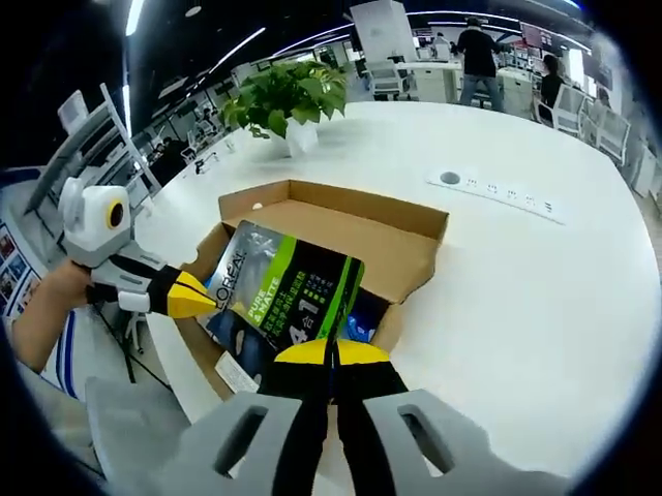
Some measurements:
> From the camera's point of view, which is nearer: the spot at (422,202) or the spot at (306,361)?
spot at (306,361)
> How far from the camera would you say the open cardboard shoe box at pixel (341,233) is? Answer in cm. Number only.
28.6
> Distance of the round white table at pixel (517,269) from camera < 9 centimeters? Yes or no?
no
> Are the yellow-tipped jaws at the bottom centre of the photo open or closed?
Closed
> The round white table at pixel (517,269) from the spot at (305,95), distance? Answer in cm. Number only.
59.1
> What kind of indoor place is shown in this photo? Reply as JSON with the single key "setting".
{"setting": "office"}
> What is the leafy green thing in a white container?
A potted plant
